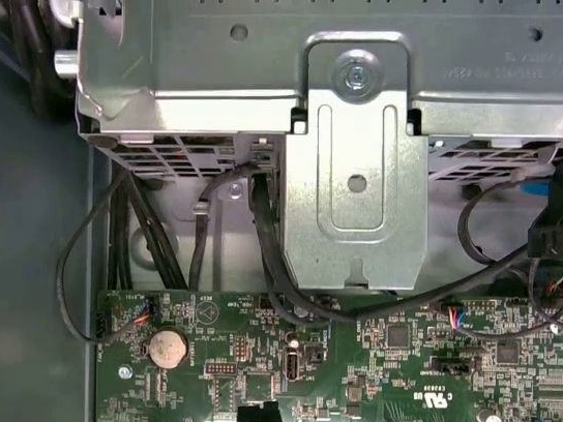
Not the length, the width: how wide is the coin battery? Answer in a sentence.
To grasp the coin battery, the gripper must open about 2.1 cm.
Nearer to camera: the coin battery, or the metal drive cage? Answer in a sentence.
Checking the coin battery against the metal drive cage, the one with less depth is the metal drive cage.
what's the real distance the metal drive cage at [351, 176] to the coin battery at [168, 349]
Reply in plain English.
Straight-line distance, the metal drive cage to the coin battery: 13.2 cm.
